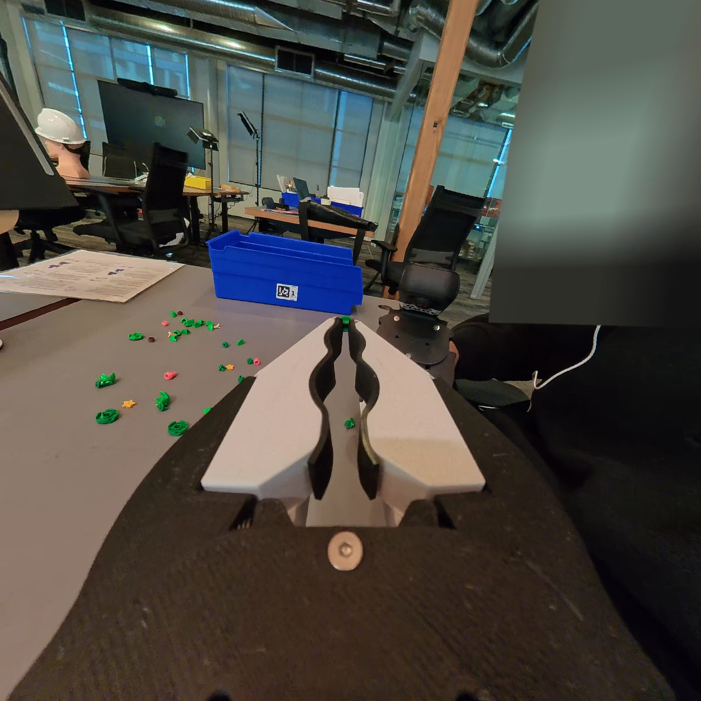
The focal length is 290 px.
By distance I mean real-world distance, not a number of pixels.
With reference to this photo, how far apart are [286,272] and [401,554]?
0.546 m

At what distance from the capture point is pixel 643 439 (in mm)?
209

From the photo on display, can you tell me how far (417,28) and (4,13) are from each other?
20.968 feet

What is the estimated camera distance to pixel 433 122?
242.1 centimetres

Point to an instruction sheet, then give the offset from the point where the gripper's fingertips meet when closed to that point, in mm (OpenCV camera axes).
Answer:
[87,275], offset (-493, -127, 399)

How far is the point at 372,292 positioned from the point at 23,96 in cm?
692.6

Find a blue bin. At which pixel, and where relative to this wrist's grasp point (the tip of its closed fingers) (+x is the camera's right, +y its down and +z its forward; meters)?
(284,271), offset (-0.122, -0.132, 0.394)

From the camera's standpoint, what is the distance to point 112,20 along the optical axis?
4.380m

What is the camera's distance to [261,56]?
473.5 centimetres

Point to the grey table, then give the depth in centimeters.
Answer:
(57, 474), 21.4 centimeters

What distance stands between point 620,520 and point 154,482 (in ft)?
0.905

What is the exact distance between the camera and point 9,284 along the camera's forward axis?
0.460 m

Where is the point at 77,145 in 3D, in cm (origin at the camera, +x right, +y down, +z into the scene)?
(-189.3, -141.7, 203.7)

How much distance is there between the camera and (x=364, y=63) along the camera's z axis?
177.03 inches

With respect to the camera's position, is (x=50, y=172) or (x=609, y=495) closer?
(x=609, y=495)

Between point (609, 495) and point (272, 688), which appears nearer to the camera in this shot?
point (272, 688)

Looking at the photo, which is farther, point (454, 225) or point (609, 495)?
point (454, 225)

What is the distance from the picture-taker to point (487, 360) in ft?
1.240

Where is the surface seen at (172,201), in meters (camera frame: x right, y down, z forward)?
(-1.265, -1.060, 2.091)

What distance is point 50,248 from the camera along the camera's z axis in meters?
2.240
